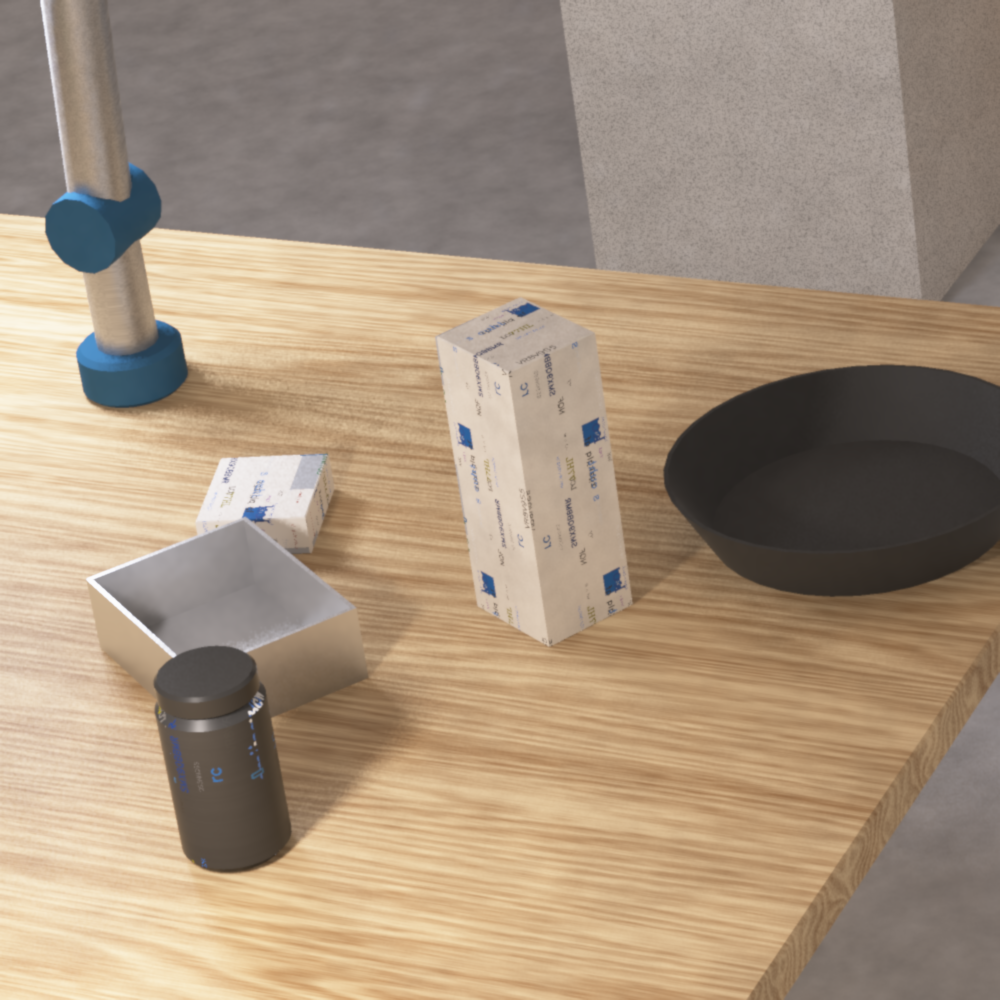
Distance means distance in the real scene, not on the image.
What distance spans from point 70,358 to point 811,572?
2.231 ft

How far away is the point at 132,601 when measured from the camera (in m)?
2.788

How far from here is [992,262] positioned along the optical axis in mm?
4509

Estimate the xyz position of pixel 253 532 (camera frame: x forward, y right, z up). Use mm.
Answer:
(2799, -155, -20)

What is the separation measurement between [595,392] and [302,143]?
7.735 feet

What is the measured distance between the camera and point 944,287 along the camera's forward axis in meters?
4.449

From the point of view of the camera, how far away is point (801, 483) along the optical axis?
2.847 m

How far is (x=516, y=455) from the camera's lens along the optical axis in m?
2.658

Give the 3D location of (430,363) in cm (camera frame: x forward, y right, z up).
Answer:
(307.1, -4.8, 9.4)

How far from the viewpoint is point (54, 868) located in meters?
2.578

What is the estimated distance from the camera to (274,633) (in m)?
2.773

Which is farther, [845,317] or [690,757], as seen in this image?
[845,317]

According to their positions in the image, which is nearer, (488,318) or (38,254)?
(488,318)

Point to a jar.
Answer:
(221, 759)

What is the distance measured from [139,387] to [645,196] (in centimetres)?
148.8

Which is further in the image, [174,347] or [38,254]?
[38,254]

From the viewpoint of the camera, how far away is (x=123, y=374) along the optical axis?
10.028 ft

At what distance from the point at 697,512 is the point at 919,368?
18.8 centimetres
